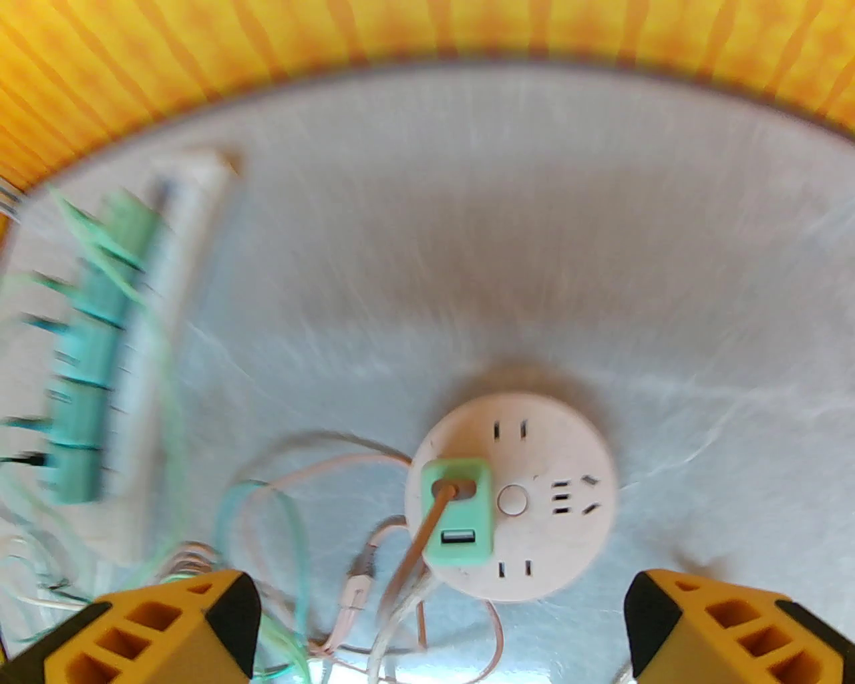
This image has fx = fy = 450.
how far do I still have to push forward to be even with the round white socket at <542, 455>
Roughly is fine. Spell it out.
Four inches.
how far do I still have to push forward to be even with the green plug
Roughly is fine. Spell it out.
Three inches.
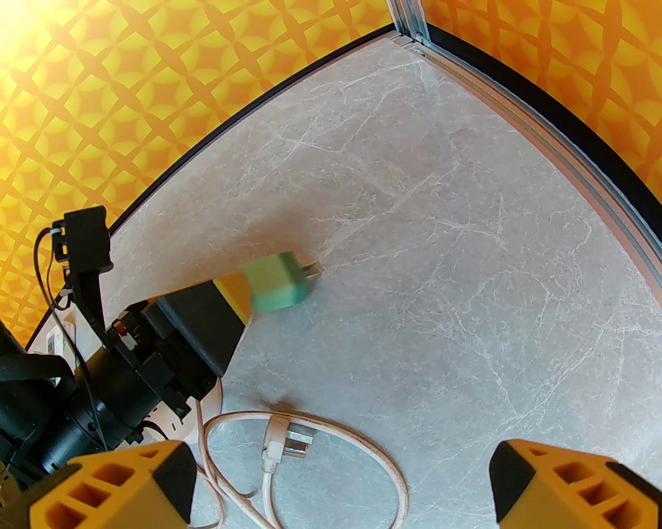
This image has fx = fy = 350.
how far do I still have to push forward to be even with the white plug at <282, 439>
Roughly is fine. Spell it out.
Four inches.
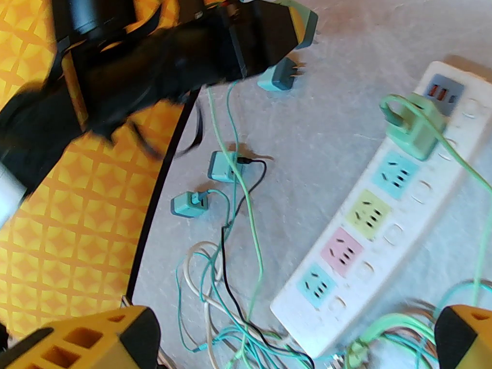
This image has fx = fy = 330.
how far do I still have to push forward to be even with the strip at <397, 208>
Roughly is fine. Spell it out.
Six inches.
